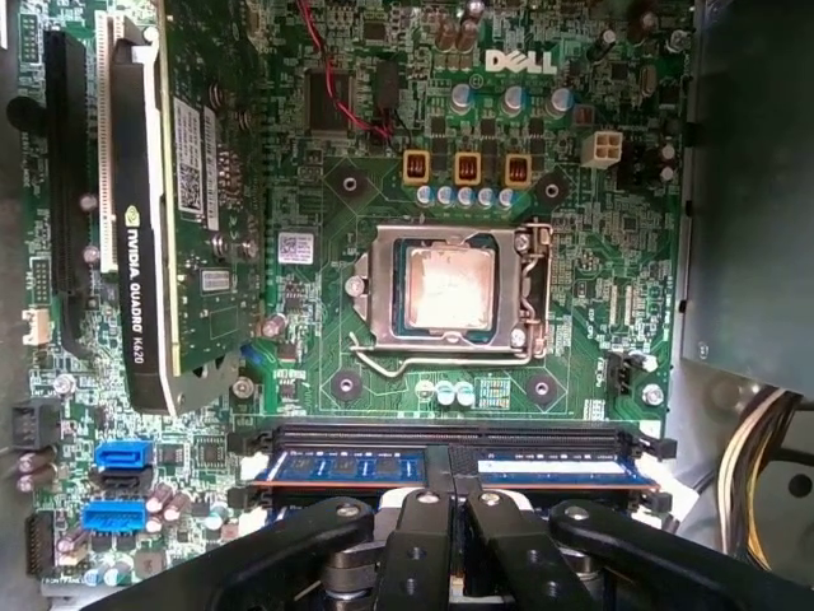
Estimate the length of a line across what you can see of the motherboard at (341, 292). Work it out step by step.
Actual span ≈ 24.3 cm
Edges: (28, 292), (674, 292)
Apparent span = 674 − 28 = 646 px
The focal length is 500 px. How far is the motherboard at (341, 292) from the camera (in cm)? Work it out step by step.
Distance = focal length × actual span / apparent span = 500 × 24.3 / 646 = 18.8 cm
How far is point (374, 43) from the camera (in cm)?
18.2
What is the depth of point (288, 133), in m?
0.183
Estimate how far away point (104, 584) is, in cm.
20.3
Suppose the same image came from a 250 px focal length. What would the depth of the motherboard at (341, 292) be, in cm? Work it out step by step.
Distance = focal length × actual span / apparent span = 250 × 24.3 / 646 = 9.4 cm
